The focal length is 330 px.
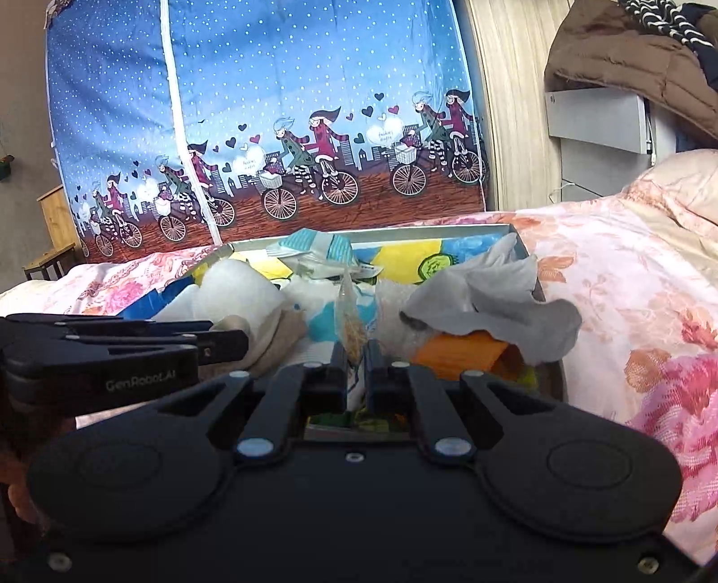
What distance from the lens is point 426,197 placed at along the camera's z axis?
0.989 metres

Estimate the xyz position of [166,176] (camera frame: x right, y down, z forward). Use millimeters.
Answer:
(-655, -370, 942)

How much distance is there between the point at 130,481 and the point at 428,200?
1.028 m

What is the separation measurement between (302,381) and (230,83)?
1.048m

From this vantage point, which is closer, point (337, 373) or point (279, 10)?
point (337, 373)

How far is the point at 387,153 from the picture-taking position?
3.031 ft

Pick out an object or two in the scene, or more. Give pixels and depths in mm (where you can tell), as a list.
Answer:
- tray (502, 229)
- pink floral bedspread (628, 277): 260 mm
- grey cloth (502, 295): 174 mm
- wooden stool (51, 256)

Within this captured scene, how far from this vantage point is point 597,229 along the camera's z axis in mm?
359

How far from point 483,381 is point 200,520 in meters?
0.077

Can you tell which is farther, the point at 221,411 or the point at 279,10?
the point at 279,10

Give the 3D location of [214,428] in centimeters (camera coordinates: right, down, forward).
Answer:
(-3.2, 3.1, 6.3)

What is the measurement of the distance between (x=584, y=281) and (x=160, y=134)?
1184 mm

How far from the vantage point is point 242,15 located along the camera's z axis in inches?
28.47

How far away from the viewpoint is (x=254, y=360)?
18.9cm

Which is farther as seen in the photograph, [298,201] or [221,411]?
[298,201]

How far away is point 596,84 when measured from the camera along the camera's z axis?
507 mm

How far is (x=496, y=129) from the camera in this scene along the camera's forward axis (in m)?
0.865

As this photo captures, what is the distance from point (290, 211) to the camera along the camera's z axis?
100.3 centimetres
